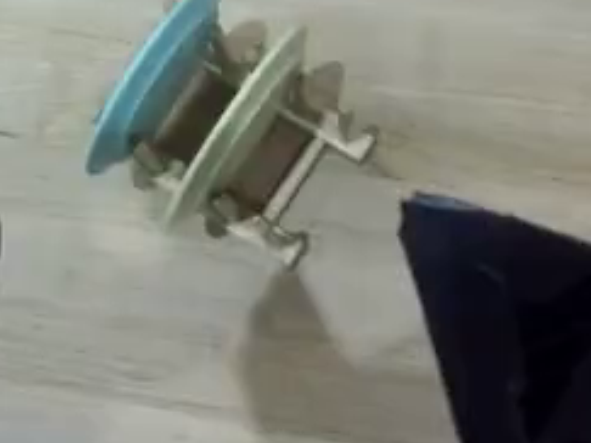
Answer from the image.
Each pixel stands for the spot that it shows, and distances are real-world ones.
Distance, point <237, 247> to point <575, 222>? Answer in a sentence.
A string stretched from point <237, 247> to point <575, 222> would measure 17.3 centimeters.
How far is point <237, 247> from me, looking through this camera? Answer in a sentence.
Relative to the camera, point <237, 247> sits at a depth of 48.2 centimeters.
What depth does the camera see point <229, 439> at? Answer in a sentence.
Seen from the camera, point <229, 439> lies at a depth of 46.7 centimeters.
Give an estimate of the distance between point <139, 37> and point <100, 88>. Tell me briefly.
Point <139, 37> and point <100, 88> sit about 3.7 centimeters from each other.
